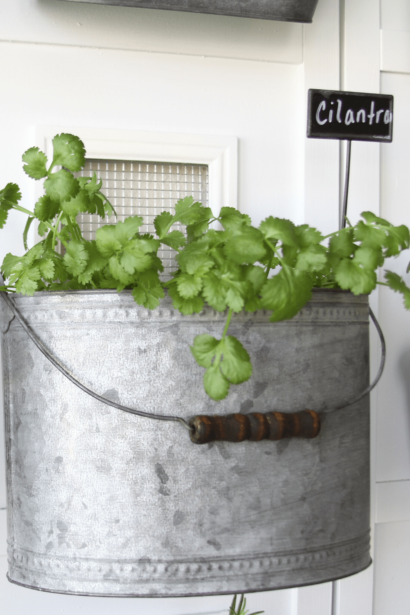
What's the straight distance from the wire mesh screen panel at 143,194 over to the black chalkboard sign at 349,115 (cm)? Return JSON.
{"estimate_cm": 19.7}
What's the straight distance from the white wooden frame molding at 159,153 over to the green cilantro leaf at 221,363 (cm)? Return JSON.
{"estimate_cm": 30.4}
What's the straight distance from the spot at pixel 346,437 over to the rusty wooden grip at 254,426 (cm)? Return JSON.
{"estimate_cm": 7.8}
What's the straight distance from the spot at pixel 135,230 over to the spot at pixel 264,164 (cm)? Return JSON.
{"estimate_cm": 28.5}
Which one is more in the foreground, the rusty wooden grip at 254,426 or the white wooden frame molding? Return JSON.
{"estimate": "rusty wooden grip"}
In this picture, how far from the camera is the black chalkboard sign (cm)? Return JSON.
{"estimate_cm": 68.9}
